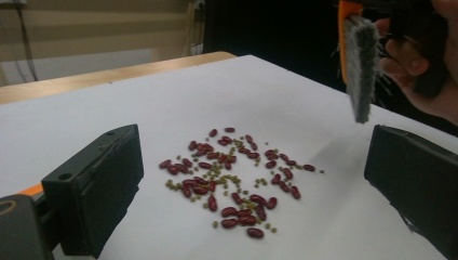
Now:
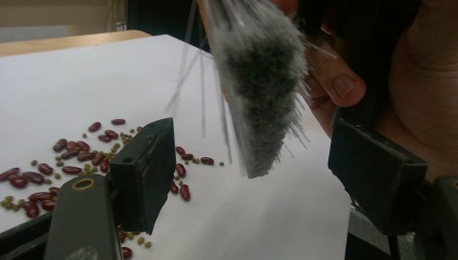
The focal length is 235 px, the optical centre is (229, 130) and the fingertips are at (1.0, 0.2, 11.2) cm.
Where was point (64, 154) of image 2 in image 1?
[197, 152]
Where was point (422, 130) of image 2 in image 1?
out of view
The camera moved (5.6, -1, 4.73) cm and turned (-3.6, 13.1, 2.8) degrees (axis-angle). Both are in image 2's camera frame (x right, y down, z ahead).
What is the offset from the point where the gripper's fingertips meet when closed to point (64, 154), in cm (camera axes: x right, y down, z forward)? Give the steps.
Same point in image 1: (197, 152)
Lens distortion: small
With the camera's turn undone = (197, 152) rotated by (3.6, -13.1, -2.8) degrees = (141, 141)
Disparity in x = 141 − 64 = 77 px
Pixels from centre = 141 − 229 = -88 px
Depth = (focal length × move right − pixels from centre × move ahead) / disparity = (235 × 5.6 − (-88) × 4.73) / 77 = (1316 − (-416.24)) / 77 = 1732.24 / 77 = 22.5 cm
Right of the camera = (x − centre x) × depth / focal length = (64 − 229) × 22.5 / 235 = -15.8 cm
Down from the camera = (y − centre y) × depth / focal length = (154 − 130) × 22.5 / 235 = 2.3 cm
From the fingertips = (right, down, depth) − fingertips = (-15.8, 2.3, 22.5) − (1.0, 0.2, 11.2) = (-16.8, 2.1, 11.3) cm
Would closing now pinch that exact spot? no
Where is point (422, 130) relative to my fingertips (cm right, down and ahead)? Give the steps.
Same point in image 1: out of view, so can't triangulate
Estimated depth ≈ 12.2 cm
Right of the camera ≈ 10.2 cm
Down from the camera ≈ 0.0 cm
From the fingertips = (right, down, depth) − fingertips = (10.2, 0.0, 12.2) − (1.0, 0.2, 11.2) = (9.2, -0.2, 1.0) cm
Would closing now pinch that exact spot? no
